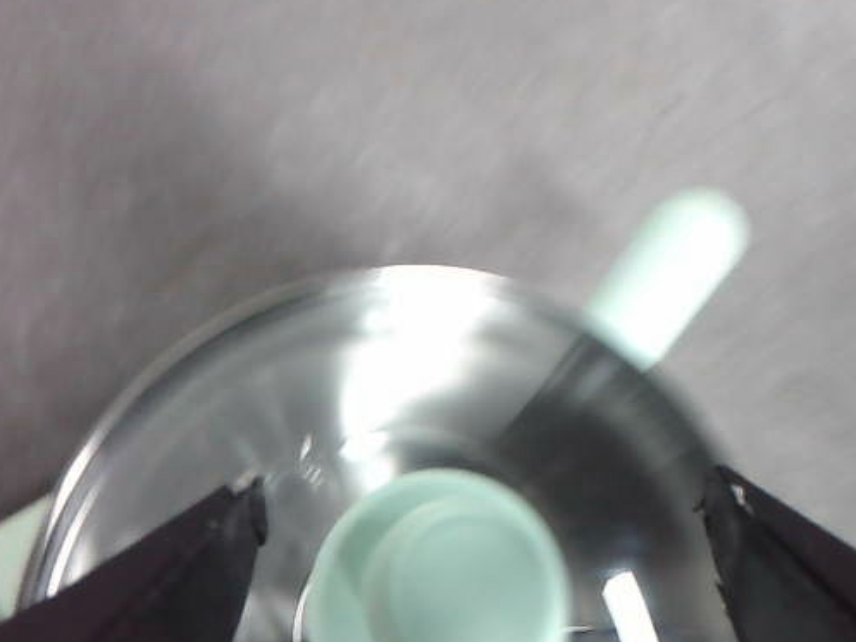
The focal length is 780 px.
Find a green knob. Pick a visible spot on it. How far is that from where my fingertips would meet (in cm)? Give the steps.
Where the fingertips would meet: at (491, 495), depth ≈ 12.3 cm
Green knob: at (434, 592), depth ≈ 13.3 cm
Ahead = object depth - fingertip depth = 13.3 - 12.3 = 1.0 cm
Right of the fingertips ≈ -0.9 cm
Down from the fingertips ≈ 1.9 cm
Distance = √(ahead² + right² + down²) = √(1.0² + (-0.9)² + 1.9²) = 2.3 cm
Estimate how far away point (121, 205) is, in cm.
34.5
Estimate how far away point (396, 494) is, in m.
0.145
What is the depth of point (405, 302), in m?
0.200
